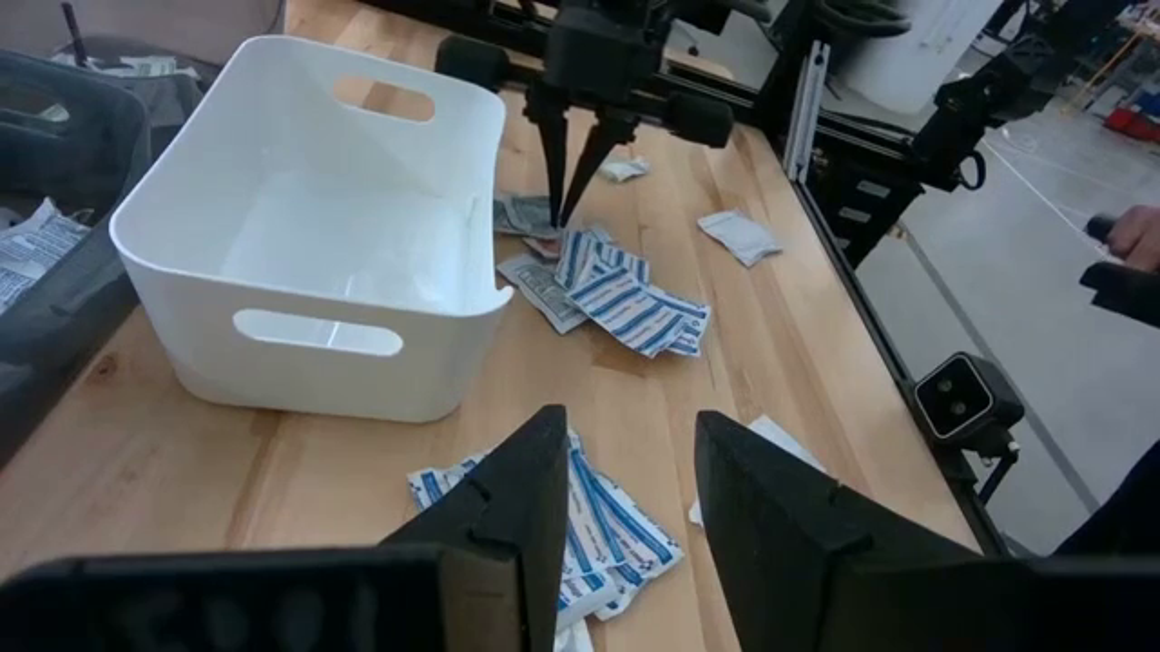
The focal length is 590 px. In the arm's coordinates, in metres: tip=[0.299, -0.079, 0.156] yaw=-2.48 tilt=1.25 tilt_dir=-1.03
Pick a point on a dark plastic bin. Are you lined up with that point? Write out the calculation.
Dark plastic bin: at (75, 160)
Going straight down, the gripper lands: below the picture
Gap right in the picture ≈ -0.218 m
Gap up in the picture ≈ 0.175 m
Picture right, in the arm's axes = (cos(yaw), sin(yaw)) = (cos(-2.48), sin(-2.48)) = (-0.789, -0.614)
Picture up, in the arm's axes = (-sin(yaw), cos(yaw)) = (0.614, -0.789)
Move = gap right · picture right + gap up · picture up = -0.218 · (-0.789, -0.614) + 0.175 · (0.614, -0.789) = (0.279, -0.004) m
Target = tip + move = (0.299, -0.079) + (0.279, -0.004) = (0.578, -0.083) m
Distance to move = √(0.279² + (-0.004)²) = 0.279 m
Lined up (within 0.02 m)? 0.279 ≥ 0.02, so no
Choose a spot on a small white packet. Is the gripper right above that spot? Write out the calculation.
Small white packet: at (747, 238)
Going straight down, the gripper lands: below the picture
Gap right in the picture ≈ 0.171 m
Gap up in the picture ≈ 0.353 m
Picture right, in the arm's axes = (cos(yaw), sin(yaw)) = (cos(-2.48), sin(-2.48)) = (-0.789, -0.614)
Picture up, in the arm's axes = (-sin(yaw), cos(yaw)) = (0.614, -0.789)
Move = gap right · picture right + gap up · picture up = 0.171 · (-0.789, -0.614) + 0.353 · (0.614, -0.789) = (0.082, -0.384) m
Target = tip + move = (0.299, -0.079) + (0.082, -0.384) = (0.381, -0.463) m
Distance to move = √(0.082² + (-0.384)²) = 0.393 m
Lined up (within 0.02 m)? 0.393 ≥ 0.02, so no
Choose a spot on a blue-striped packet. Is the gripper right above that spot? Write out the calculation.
Blue-striped packet: at (642, 323)
Going straight down, the gripper lands: below the picture
Gap right in the picture ≈ 0.069 m
Gap up in the picture ≈ 0.206 m
Picture right, in the arm's axes = (cos(yaw), sin(yaw)) = (cos(-2.48), sin(-2.48)) = (-0.789, -0.614)
Picture up, in the arm's axes = (-sin(yaw), cos(yaw)) = (0.614, -0.789)
Move = gap right · picture right + gap up · picture up = 0.069 · (-0.789, -0.614) + 0.206 · (0.614, -0.789) = (0.072, -0.205) m
Target = tip + move = (0.299, -0.079) + (0.072, -0.205) = (0.371, -0.284) m
Distance to move = √(0.072² + (-0.205)²) = 0.217 m
Lined up (within 0.02 m)? 0.217 ≥ 0.02, so no
